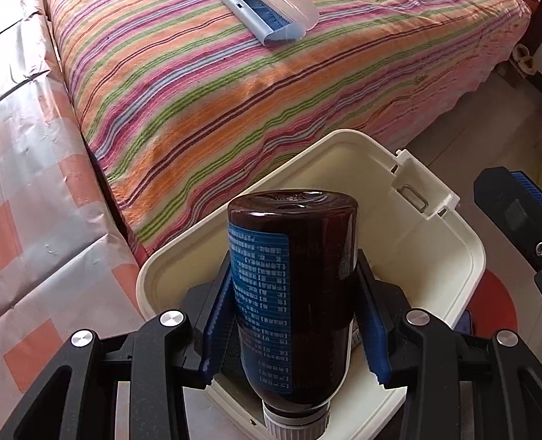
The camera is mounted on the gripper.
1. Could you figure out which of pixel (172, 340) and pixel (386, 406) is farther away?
Pixel (386, 406)
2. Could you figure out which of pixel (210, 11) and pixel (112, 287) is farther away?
Pixel (210, 11)
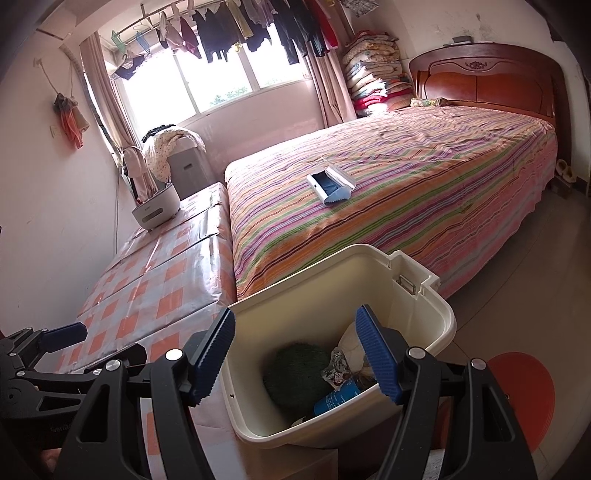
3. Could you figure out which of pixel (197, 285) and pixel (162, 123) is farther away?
Pixel (162, 123)
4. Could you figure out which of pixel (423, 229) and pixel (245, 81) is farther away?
Pixel (245, 81)
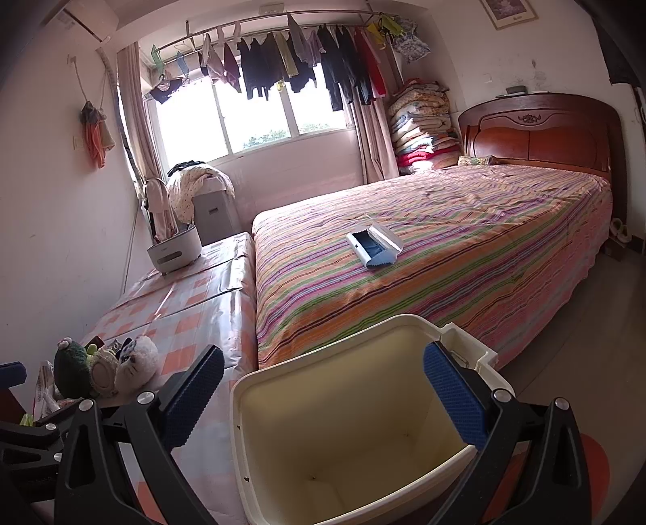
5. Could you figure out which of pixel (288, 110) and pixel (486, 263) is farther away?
Pixel (288, 110)
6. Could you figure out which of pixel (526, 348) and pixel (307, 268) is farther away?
Pixel (526, 348)
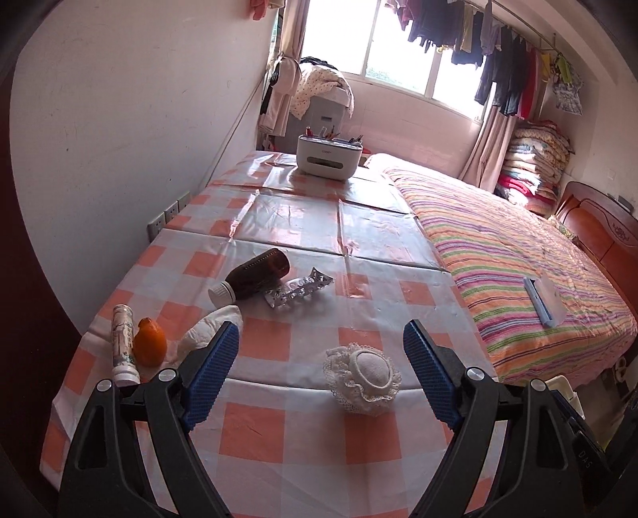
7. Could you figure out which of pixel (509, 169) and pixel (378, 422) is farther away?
Pixel (509, 169)
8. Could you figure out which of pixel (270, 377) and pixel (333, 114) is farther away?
Pixel (333, 114)
